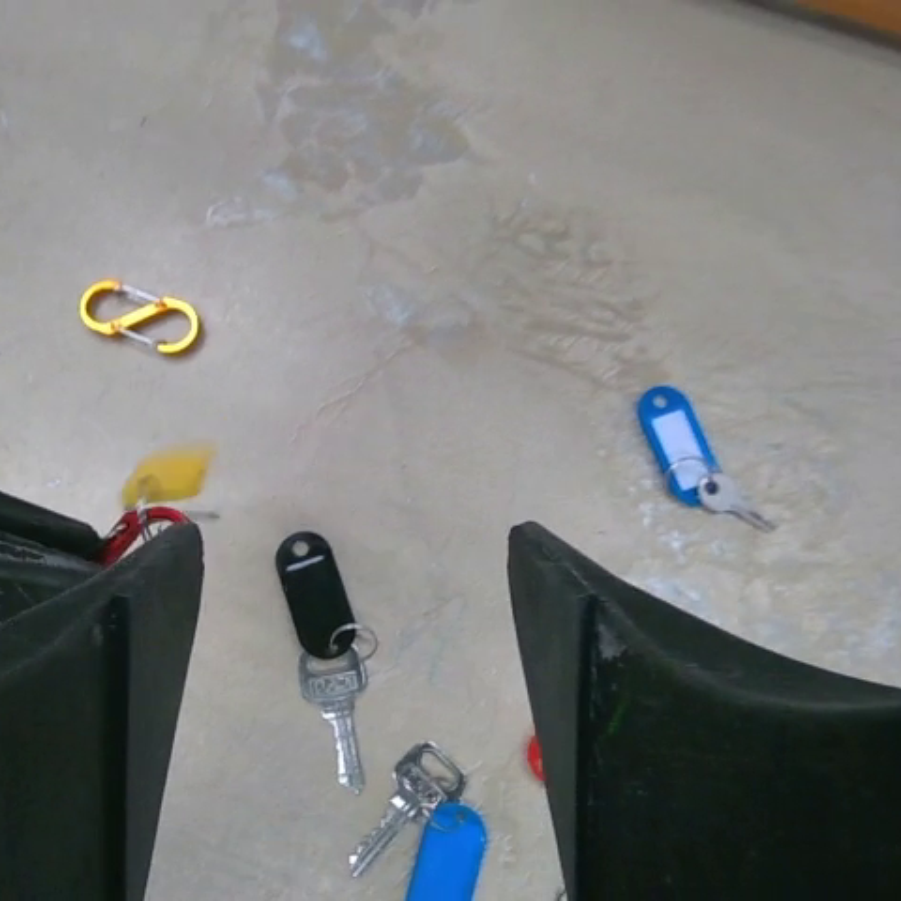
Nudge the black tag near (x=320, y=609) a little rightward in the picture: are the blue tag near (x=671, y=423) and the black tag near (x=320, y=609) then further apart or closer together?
Closer together
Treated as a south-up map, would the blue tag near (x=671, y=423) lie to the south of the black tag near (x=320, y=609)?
Yes
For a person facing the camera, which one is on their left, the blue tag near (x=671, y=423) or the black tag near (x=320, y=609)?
The blue tag
